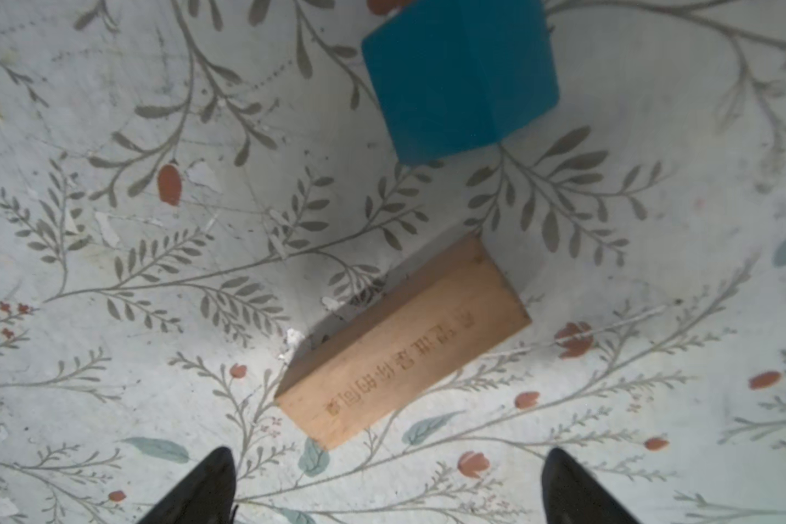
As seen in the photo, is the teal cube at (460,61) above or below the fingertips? Above.
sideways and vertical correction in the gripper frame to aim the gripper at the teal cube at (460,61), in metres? Right: 0.015 metres, up: 0.087 metres.
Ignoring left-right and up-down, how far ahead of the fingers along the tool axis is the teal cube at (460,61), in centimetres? 2.0 centimetres.
